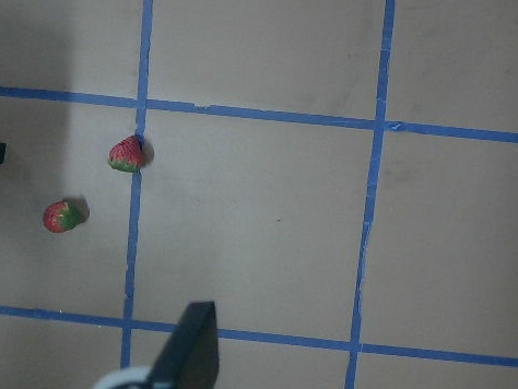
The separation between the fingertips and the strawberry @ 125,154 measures 40 cm.
